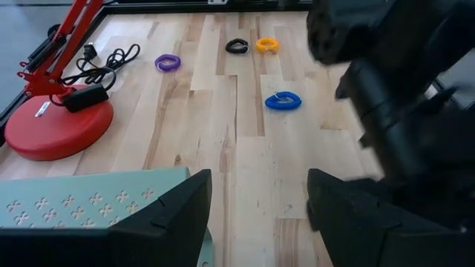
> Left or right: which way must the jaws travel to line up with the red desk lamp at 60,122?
Left
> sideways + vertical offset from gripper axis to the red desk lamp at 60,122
Left by 28.3 cm, down by 4.8 cm
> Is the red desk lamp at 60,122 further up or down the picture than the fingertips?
Up
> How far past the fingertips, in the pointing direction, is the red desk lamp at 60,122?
24.9 cm
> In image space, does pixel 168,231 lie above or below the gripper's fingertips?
Below
